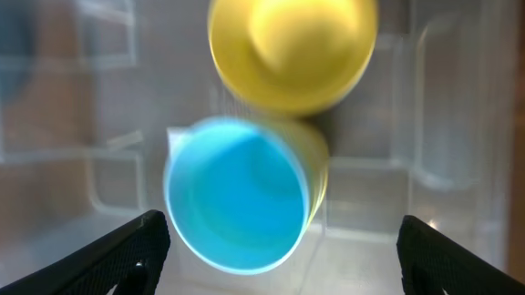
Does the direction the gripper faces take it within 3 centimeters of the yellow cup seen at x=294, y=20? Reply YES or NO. NO
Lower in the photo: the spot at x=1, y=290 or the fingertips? In the photo, the spot at x=1, y=290 appears lower than the fingertips.
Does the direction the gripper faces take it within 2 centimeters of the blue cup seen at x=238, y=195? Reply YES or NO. NO
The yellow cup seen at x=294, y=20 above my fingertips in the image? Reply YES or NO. YES.
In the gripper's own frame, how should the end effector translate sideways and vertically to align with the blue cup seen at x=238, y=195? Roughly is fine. The sideways and vertical offset from the gripper's axis to the blue cup seen at x=238, y=195 is 3 centimeters left and 5 centimeters down.
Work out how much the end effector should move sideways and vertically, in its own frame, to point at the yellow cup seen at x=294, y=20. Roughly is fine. Move the gripper 1 centimeter right and 5 centimeters up.
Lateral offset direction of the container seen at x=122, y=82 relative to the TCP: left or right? Left!
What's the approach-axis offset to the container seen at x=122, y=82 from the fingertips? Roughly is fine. Approximately 25 centimeters.
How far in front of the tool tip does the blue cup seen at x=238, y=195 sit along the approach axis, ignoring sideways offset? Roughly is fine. Still 9 centimeters.
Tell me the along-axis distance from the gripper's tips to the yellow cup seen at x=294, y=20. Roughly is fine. 19 centimeters in the pointing direction.
